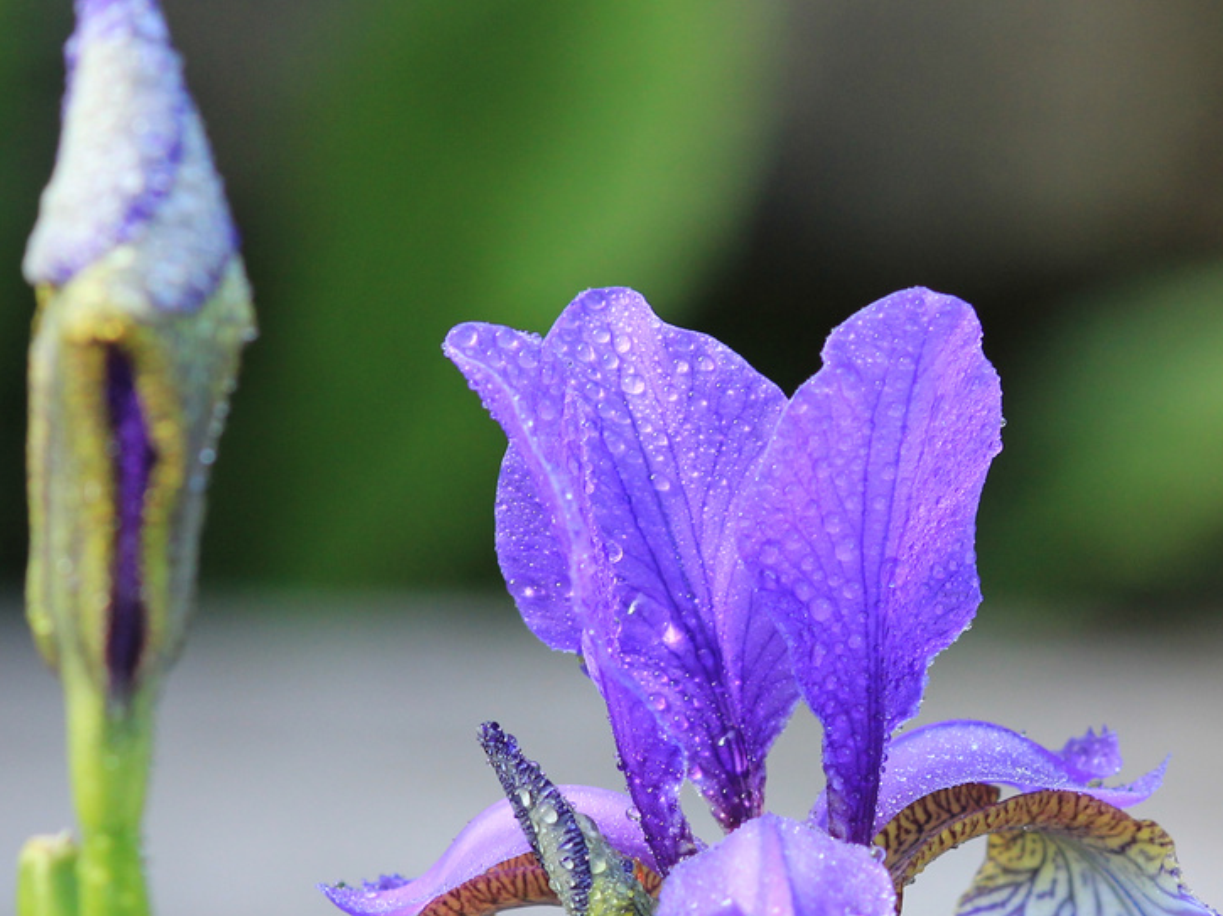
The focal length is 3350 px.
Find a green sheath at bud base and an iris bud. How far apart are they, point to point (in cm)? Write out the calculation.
Green sheath at bud base: pixel (120, 468), depth ≈ 18.9 cm
Iris bud: pixel (123, 339), depth ≈ 18.6 cm
Difference across the image ≈ 0.7 cm
Depth difference = 18.9 − 18.6 = 0.3 cm
Total distance = √(difference across the image² + depth difference²) = √(0.7² + 0.3²) = 0.8 cm
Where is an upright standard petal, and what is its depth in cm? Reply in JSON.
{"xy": [643, 540], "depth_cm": 21.8}
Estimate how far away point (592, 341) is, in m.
0.215
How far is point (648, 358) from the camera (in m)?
0.215
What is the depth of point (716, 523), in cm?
21.9
